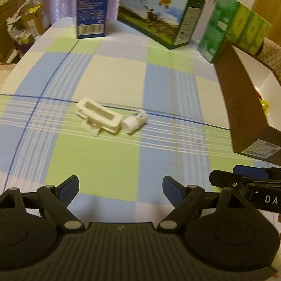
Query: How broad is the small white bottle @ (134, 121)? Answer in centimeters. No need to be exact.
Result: From the image, the width of the small white bottle @ (134, 121) is estimated at 3 centimeters.
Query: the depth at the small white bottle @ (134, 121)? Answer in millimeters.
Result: The camera sees the small white bottle @ (134, 121) at a depth of 286 millimeters.
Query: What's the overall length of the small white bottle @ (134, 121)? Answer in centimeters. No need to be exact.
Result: The longest visible dimension of the small white bottle @ (134, 121) is 5 centimeters.
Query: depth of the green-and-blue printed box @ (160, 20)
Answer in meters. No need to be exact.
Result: In camera coordinates, the green-and-blue printed box @ (160, 20) has a depth of 0.41 meters.
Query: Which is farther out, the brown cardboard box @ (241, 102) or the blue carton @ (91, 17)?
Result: Depth comparison of the brown cardboard box @ (241, 102) and the blue carton @ (91, 17): the farther is the blue carton.
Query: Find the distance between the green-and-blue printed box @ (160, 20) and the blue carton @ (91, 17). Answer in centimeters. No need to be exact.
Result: Taking depth into account, the green-and-blue printed box @ (160, 20) and the blue carton @ (91, 17) are 21 centimeters apart.
